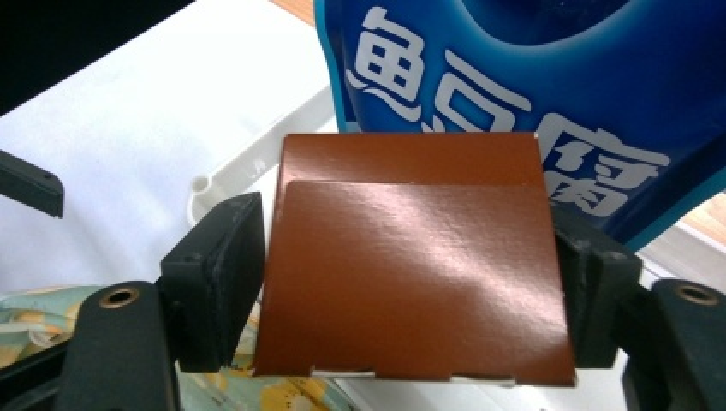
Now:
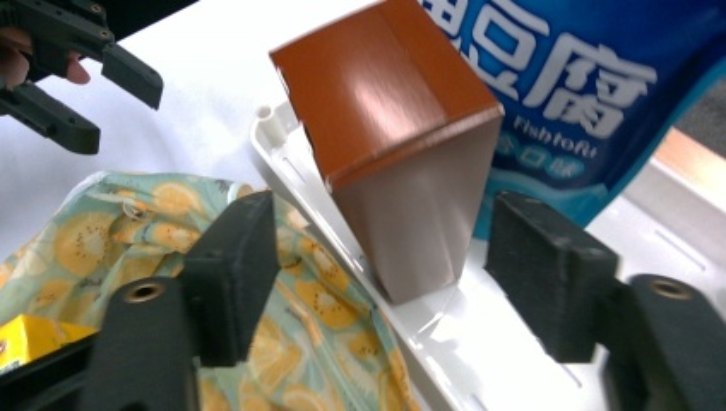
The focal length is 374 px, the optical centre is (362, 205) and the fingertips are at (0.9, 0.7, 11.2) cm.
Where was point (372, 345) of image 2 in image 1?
out of view
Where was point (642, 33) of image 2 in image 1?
[651, 122]
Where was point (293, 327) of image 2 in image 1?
out of view
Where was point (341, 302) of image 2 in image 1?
[322, 407]
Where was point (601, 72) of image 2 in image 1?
[601, 156]
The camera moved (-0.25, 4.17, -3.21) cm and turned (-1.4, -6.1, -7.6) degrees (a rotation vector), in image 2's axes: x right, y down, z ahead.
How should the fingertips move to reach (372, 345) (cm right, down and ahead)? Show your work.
In image 1: out of view, so can't triangulate
Depth ≈ 22.3 cm
Right of the camera = (x - centre x) * depth / focal length = (372 - 362) * 22.3 / 374 = 0.6 cm
Down from the camera = (y - centre y) * depth / focal length = (345 - 205) * 22.3 / 374 = 8.3 cm
Offset = (right, down, depth) - fingertips = (0.6, 8.3, 22.3) - (0.9, 0.7, 11.2) = (-0.3, 7.6, 11.1) cm
If I closed now, would that point be between the fingertips? no
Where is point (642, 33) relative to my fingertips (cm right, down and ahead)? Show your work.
In image 1: (651, 122)
Lens distortion: small
With the camera's turn undone = (651, 122) rotated by (1.4, 6.1, 7.6) degrees = (733, 150)
Disparity in y = 150 - 33 = 117 px
Pixels from centre = 150 - 205 = -55 px
Depth = (focal length * move down - pixels from centre * move ahead) / disparity = (374 * 4.17 - (-55) * (-3.21)) / 117 = (1559.58 - 176.55) / 117 = 1383.03 / 117 = 11.8 cm
Right of the camera ≈ 9.0 cm
Down from the camera ≈ -5.5 cm
Offset = (right, down, depth) - fingertips = (9.0, -5.5, 11.8) - (0.9, 0.7, 11.2) = (8.1, -6.2, 0.6) cm
If I closed now, would that point be between the fingertips? no
